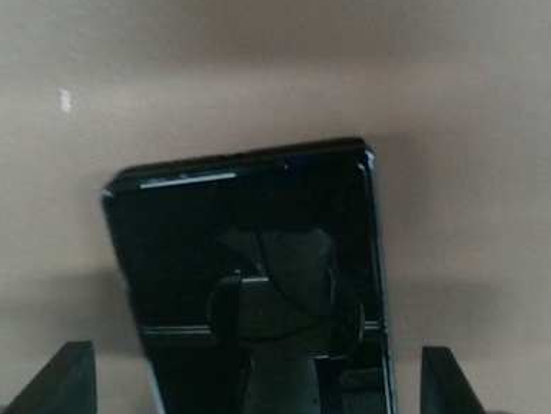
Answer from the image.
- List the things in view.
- A phone, two gripper fingertips, a plain beige surface
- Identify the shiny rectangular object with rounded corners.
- It looks like a smartphone.
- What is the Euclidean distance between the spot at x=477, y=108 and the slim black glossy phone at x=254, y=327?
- The vector from the spot at x=477, y=108 to the slim black glossy phone at x=254, y=327 has a length of 8.5 cm.
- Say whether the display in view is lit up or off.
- Off, showing only reflections
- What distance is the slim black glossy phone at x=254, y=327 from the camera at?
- The depth of the slim black glossy phone at x=254, y=327 is 16.0 cm.
